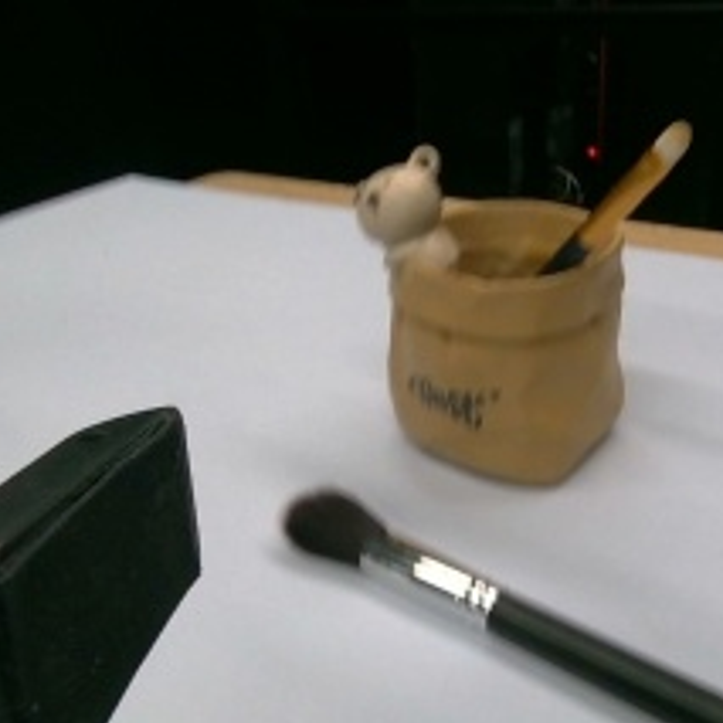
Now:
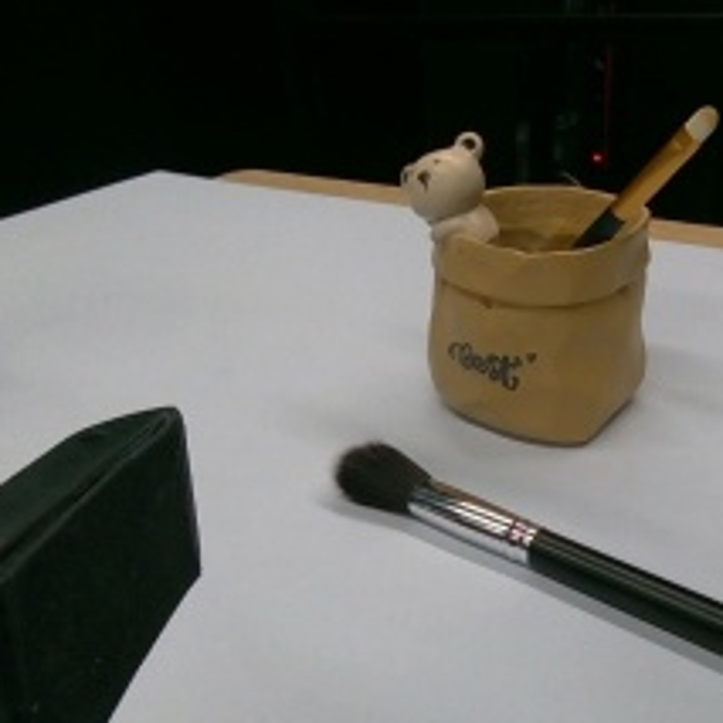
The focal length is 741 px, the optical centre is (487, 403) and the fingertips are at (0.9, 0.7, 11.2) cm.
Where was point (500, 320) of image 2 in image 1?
[461, 354]
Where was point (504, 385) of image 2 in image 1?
[467, 423]
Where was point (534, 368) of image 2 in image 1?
[498, 406]
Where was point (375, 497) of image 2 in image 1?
[326, 548]
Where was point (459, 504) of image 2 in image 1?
[415, 561]
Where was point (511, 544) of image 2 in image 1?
[470, 611]
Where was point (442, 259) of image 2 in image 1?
[399, 287]
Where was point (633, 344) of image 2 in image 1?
[607, 376]
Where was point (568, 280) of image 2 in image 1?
[532, 312]
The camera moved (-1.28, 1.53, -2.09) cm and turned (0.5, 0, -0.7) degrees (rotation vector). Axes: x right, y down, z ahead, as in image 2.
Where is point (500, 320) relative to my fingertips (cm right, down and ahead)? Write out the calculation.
Match in image 1: (461, 354)
Lens distortion: small
Corrected for the turn = (461, 354) rotated by (-0.5, 0, 0.7) degrees = (462, 360)
Shift in y = 360 - 320 = 40 px
Pixels from centre = 360 - 403 = -43 px
Depth = (focal length · move down - pixels from centre · move ahead) / shift = (741 · 1.53 - (-43) · (-2.09)) / 40 = (1133.73 - 89.87) / 40 = 1043.86 / 40 = 26.1 cm
Right of the camera = (x - centre x) · depth / focal length = (500 - 487) · 26.1 / 741 = 0.5 cm
Down from the camera = (y - centre y) · depth / focal length = (320 - 403) · 26.1 / 741 = -2.9 cm
From the fingertips = (right, down, depth) - fingertips = (0.5, -2.9, 26.1) - (0.9, 0.7, 11.2) = (-0.4, -3.6, 14.9) cm
Between the fingers? no
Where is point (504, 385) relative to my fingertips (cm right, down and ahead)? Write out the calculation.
Match in image 1: (467, 423)
Lens distortion: small
Corrected for the turn = (467, 423) rotated by (-0.5, 0, 0.7) degrees = (467, 429)
Shift in y = 429 - 385 = 44 px
Pixels from centre = 429 - 403 = 26 px
Depth = (focal length · move down - pixels from centre · move ahead) / shift = (741 · 1.53 - 26 · (-2.09)) / 44 = (1133.73 - (-54.34)) / 44 = 1188.07 / 44 = 27.0 cm
Right of the camera = (x - centre x) · depth / focal length = (504 - 487) · 27.0 / 741 = 0.6 cm
Down from the camera = (y - centre y) · depth / focal length = (385 - 403) · 27.0 / 741 = -0.7 cm
From the fingertips = (right, down, depth) - fingertips = (0.6, -0.7, 27.0) - (0.9, 0.7, 11.2) = (-0.3, -1.4, 15.8) cm
Between the fingers? no
